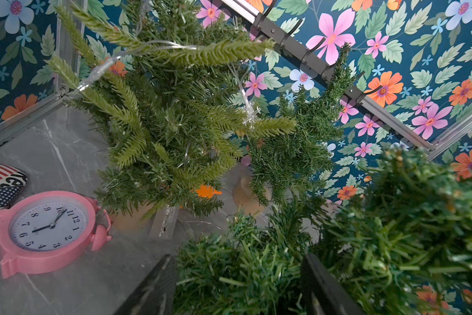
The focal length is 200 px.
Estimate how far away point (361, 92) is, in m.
0.603
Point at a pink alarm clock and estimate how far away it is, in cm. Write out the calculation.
Position in the image: (45, 229)
Endpoints: (48, 191), (59, 268)
Size in the image = √((59 − 48)² + (268 − 191)²) = 78 px
Physical size ≈ 11.0 cm
Depth = focal length × physical size ÷ size in the image = 200 × 11.0 ÷ 78 = 28.2 cm
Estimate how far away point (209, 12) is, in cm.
50.5
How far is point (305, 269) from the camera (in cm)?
9.2
